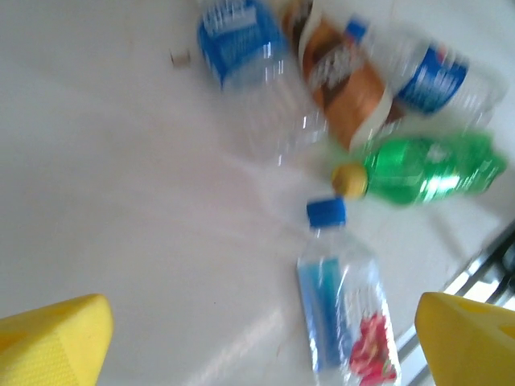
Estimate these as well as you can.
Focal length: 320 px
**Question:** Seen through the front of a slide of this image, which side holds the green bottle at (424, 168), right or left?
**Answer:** right

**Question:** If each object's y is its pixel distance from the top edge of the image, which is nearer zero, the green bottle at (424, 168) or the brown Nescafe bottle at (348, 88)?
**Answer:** the brown Nescafe bottle

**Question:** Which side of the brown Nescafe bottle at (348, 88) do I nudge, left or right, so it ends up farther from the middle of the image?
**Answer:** left

